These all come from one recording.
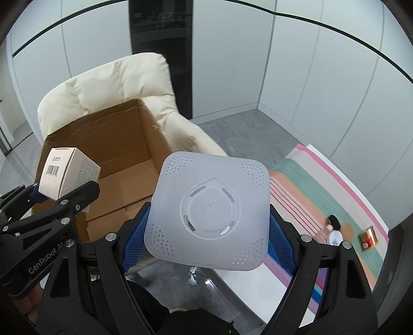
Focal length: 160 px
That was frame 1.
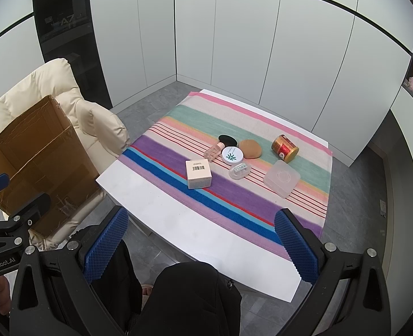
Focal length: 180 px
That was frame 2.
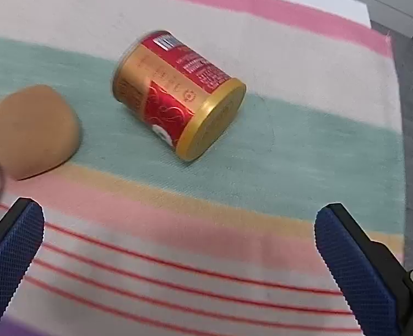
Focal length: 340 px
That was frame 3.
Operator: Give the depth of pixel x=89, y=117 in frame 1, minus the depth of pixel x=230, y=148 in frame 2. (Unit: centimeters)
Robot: -17.3 cm
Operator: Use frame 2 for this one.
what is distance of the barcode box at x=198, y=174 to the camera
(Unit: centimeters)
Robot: around 38.0 cm
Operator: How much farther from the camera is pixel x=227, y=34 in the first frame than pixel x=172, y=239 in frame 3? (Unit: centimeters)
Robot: 63.6 cm
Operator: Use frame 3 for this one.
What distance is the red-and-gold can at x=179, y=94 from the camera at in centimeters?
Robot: around 17.7 cm
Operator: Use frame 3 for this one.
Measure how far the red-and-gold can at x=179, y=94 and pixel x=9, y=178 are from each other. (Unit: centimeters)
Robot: around 12.7 cm
